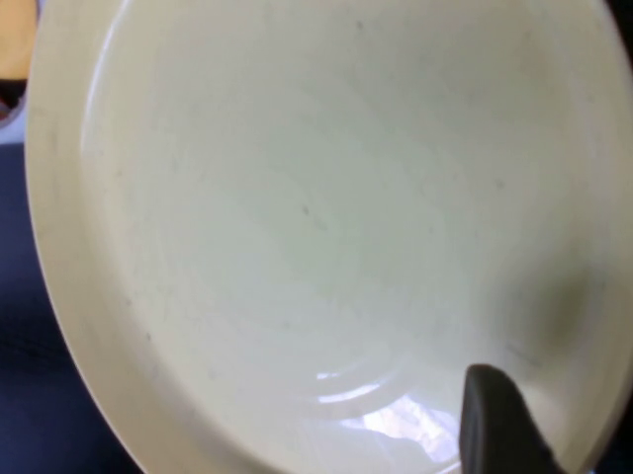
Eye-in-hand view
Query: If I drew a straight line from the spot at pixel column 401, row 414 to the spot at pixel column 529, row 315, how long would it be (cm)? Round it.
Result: around 5 cm
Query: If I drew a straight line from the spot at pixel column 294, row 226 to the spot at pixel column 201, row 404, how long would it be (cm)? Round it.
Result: around 8 cm
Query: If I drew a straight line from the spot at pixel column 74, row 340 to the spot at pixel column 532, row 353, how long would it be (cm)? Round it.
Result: around 15 cm
